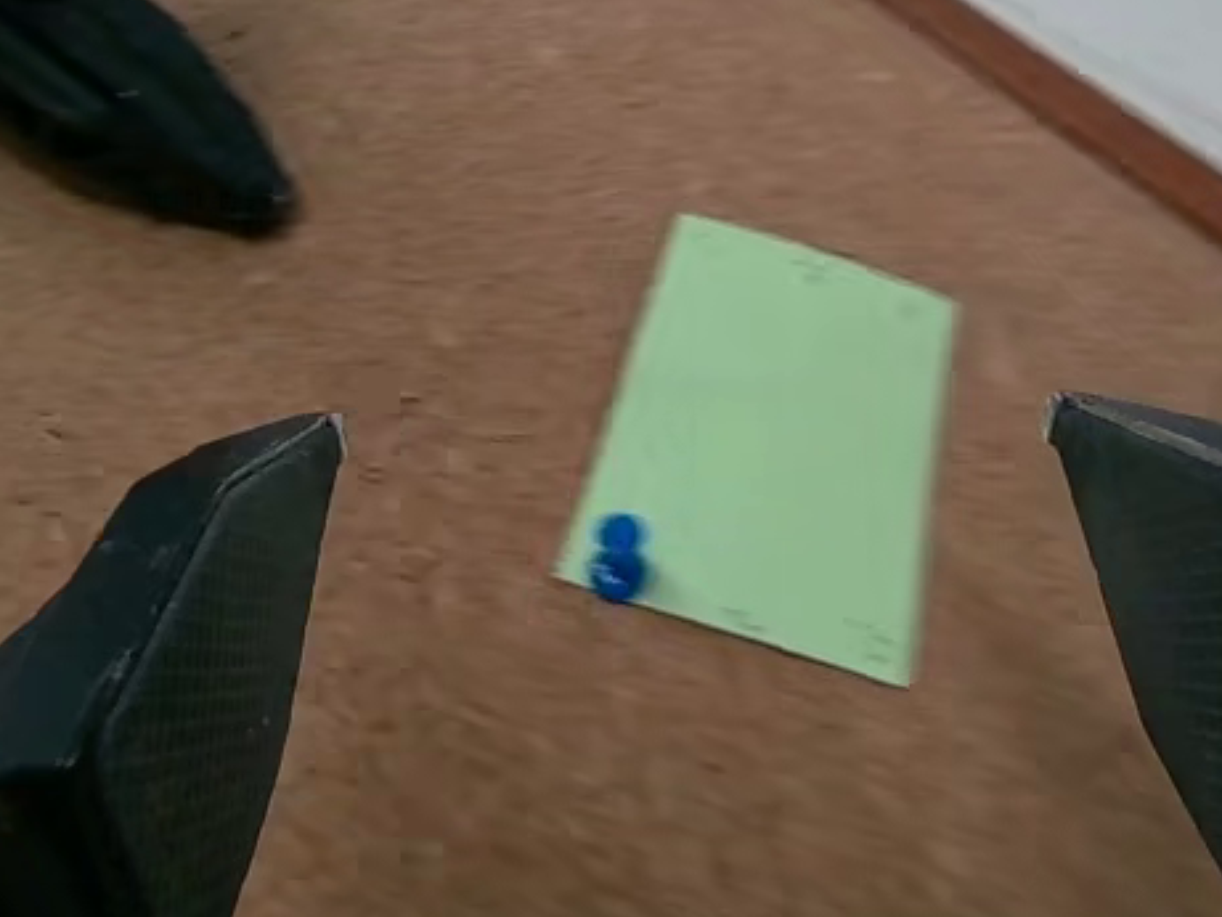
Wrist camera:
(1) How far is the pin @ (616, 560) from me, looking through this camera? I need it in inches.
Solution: 5.6 in
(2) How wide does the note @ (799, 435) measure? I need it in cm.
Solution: 5.1 cm
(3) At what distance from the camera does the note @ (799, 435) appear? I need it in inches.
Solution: 6.5 in
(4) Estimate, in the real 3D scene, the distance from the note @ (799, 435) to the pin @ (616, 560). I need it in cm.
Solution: 3.9 cm
